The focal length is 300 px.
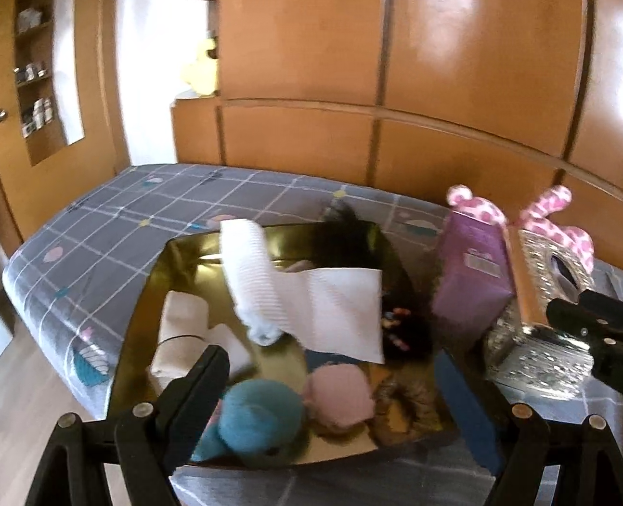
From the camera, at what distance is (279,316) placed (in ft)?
0.74

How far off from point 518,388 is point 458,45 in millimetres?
534

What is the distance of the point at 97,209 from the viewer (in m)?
0.56

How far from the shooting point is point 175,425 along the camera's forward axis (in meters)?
0.07

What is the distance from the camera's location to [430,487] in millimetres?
166

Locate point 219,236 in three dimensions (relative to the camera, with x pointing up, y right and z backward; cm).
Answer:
(2.2, -12.0, -37.5)

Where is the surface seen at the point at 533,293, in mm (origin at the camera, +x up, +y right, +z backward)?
(-32, 187, -197)

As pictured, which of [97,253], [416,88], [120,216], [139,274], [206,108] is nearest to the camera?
[139,274]

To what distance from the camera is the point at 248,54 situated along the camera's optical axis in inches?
21.50

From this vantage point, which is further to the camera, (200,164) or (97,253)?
(200,164)

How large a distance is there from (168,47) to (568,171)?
66.17 inches

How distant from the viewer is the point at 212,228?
47.2 centimetres

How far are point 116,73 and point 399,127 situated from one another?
1848mm

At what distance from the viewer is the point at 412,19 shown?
387 millimetres

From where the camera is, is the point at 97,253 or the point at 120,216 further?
the point at 120,216

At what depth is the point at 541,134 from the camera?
395 millimetres

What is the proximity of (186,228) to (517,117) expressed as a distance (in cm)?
62.8
